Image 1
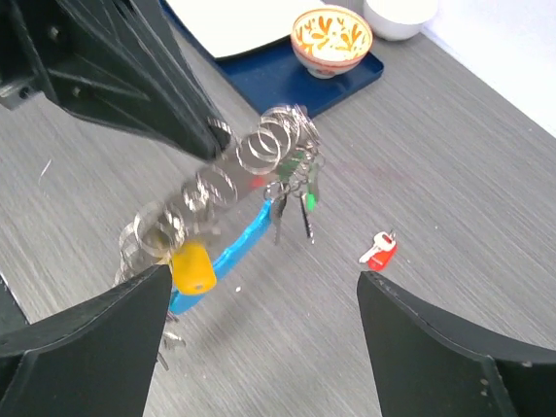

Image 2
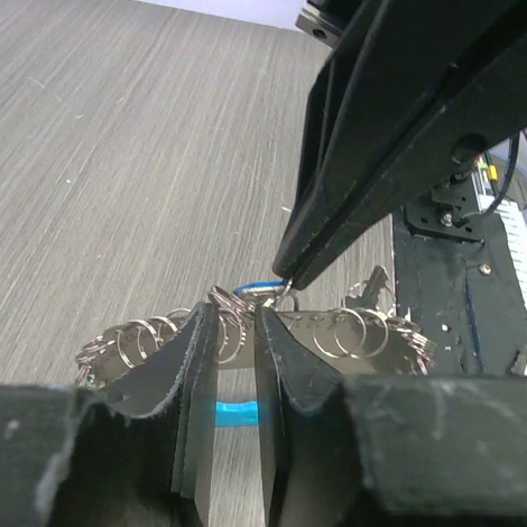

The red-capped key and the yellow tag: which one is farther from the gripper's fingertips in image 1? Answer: the red-capped key
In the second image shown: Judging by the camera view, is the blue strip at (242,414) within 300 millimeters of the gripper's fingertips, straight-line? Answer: yep
